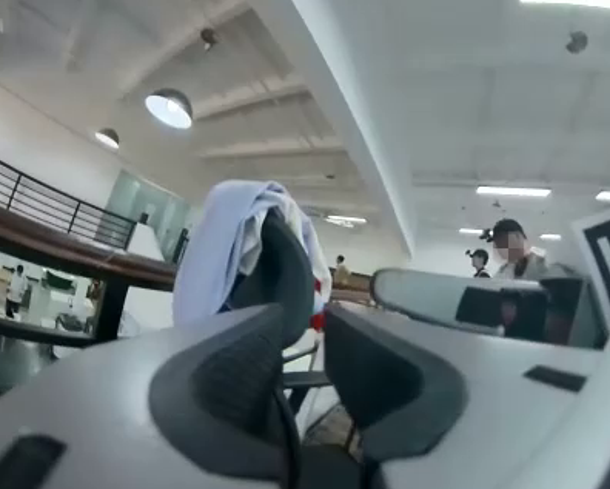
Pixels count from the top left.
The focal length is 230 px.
Which lies at the greater depth: the spot at column 105, row 96 or the spot at column 125, row 153?

spot at column 125, row 153

Checking: how far is the spot at column 105, row 96 from the spot at column 436, row 168? Use metres.

7.79

How much distance separates the camera from the spot at column 345, row 227? Use metres.

7.79

depth check: the spot at column 378, row 195 beyond the spot at column 436, row 159?

No.

How far does the spot at column 436, row 168 lie from the point of view of this shot? Use metres.

4.55

